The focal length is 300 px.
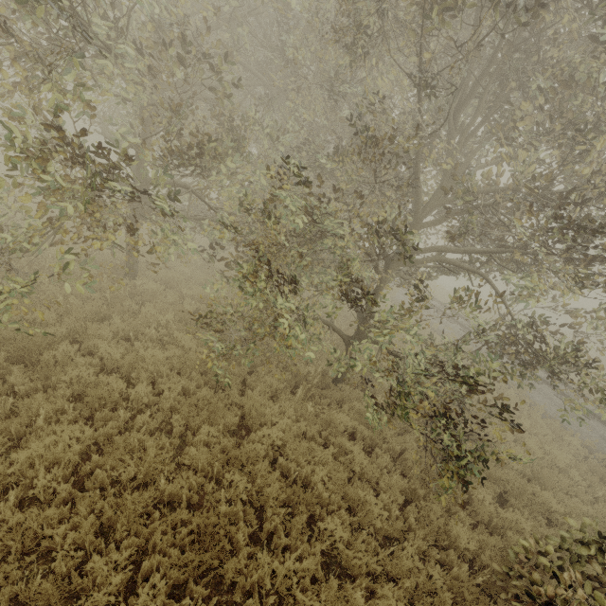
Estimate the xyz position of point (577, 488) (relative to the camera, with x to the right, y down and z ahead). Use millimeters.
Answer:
(7548, 5098, 8344)

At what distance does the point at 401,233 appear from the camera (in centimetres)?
492

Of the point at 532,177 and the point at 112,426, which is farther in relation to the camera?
the point at 112,426

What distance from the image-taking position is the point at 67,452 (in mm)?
4711

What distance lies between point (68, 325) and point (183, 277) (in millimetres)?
4320

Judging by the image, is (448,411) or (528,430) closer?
(448,411)

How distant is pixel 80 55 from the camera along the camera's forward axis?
3.25m

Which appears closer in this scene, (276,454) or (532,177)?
(532,177)

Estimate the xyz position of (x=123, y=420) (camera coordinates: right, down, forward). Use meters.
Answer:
(-3.44, 2.26, 5.81)

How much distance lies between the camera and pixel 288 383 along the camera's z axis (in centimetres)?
841

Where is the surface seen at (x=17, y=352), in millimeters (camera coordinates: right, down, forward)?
(-5528, 963, 5867)

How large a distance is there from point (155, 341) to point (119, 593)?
516cm

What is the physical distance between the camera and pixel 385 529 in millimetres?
5609

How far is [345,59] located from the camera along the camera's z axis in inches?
197

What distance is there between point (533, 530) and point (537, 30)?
31.7ft

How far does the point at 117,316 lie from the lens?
8.32 meters

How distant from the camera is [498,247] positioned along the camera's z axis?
22.3 ft

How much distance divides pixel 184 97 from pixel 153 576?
33.0ft

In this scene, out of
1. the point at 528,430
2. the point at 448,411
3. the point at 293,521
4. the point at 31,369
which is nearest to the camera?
the point at 293,521

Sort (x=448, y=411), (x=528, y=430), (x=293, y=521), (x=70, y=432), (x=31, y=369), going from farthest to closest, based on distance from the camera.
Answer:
(x=528, y=430) > (x=31, y=369) > (x=448, y=411) > (x=293, y=521) > (x=70, y=432)

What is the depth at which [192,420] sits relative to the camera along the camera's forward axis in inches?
245

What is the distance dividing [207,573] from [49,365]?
15.5 ft

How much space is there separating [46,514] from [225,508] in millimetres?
2372
